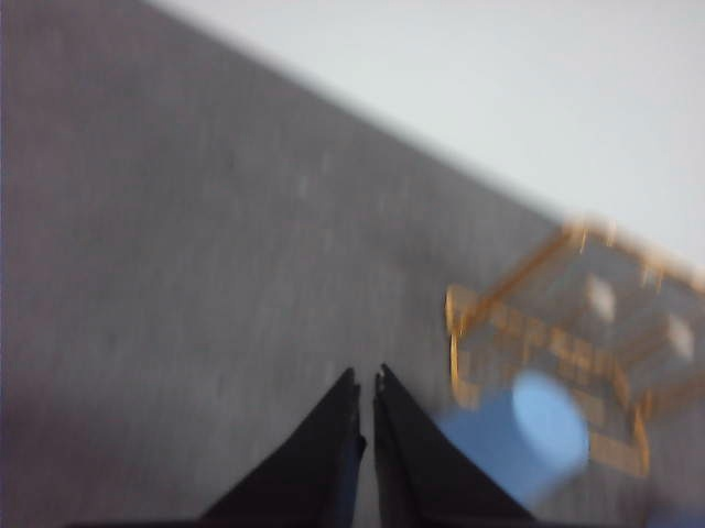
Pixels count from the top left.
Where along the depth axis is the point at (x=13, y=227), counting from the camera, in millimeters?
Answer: Close to 344 mm.
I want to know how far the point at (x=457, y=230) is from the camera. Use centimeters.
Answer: Somewhere near 65.2 cm.
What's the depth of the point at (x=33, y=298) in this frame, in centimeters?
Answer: Maybe 31.7 cm.
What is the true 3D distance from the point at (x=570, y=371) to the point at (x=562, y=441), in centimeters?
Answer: roughly 27.8 cm
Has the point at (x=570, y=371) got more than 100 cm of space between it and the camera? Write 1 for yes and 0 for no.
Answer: 0
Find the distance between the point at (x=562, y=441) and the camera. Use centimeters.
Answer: Somewhere near 29.5 cm.
